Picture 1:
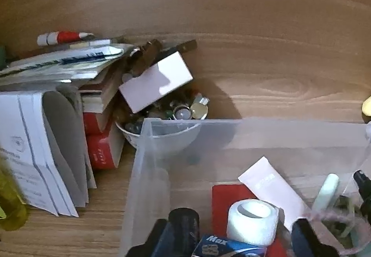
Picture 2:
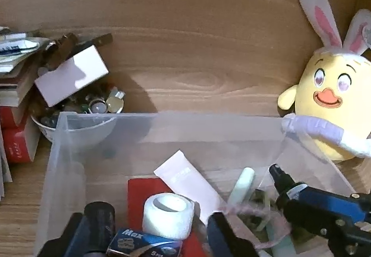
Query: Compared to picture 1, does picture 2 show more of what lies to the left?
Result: no
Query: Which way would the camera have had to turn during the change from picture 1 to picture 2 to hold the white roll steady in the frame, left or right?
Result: left
